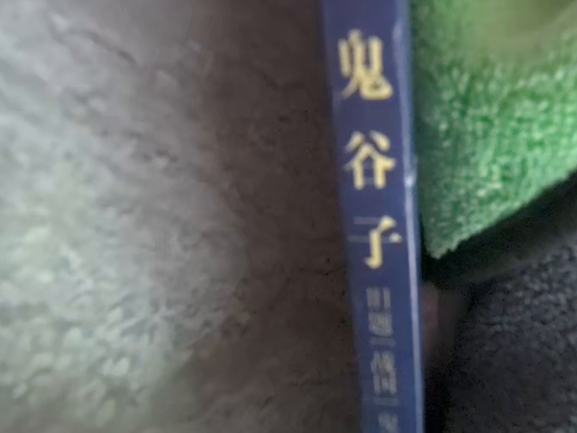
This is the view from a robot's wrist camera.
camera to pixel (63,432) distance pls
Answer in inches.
2.7 in.
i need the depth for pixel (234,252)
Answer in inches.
3.3 in.
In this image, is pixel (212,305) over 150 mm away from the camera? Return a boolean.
False
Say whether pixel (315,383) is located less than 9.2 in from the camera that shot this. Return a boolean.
True
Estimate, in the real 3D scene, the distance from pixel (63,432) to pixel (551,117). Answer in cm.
7.2 cm.
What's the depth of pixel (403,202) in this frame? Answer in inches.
2.4 in.
